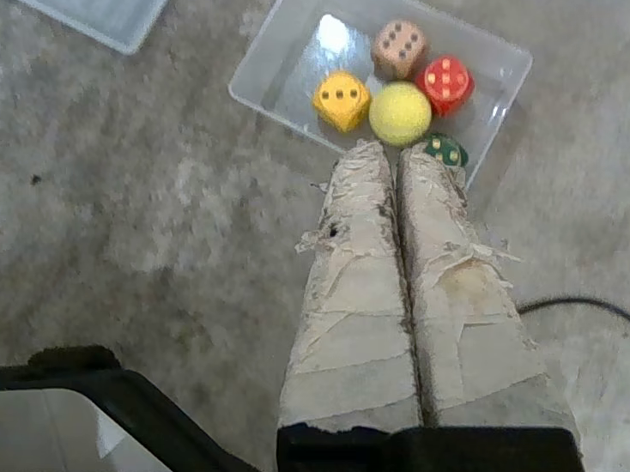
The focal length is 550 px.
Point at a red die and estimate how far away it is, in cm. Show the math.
Location: (447, 84)
Endpoints: (432, 63), (460, 106)
Size in pixels = sqrt((460 - 432)^2 + (106 - 63)^2) = 51 px
Real size ≈ 5.4 cm
Depth = focal length * real size / size in pixels = 550 * 5.4 / 51 = 58.2 cm
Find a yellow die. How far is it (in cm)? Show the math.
Location: (340, 99)
Endpoints: (320, 85), (364, 115)
Size in pixels = sqrt((364 - 320)^2 + (115 - 85)^2) = 53 px
Real size ≈ 5.6 cm
Depth = focal length * real size / size in pixels = 550 * 5.6 / 53 = 58.1 cm
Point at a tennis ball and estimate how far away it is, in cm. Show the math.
Location: (401, 105)
Endpoints: (379, 94), (421, 135)
Size in pixels = sqrt((421 - 379)^2 + (135 - 94)^2) = 59 px
Real size ≈ 6.1 cm
Depth = focal length * real size / size in pixels = 550 * 6.1 / 59 = 56.9 cm
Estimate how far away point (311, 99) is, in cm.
63.4
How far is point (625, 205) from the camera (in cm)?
58.9
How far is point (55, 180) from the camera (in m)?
0.649
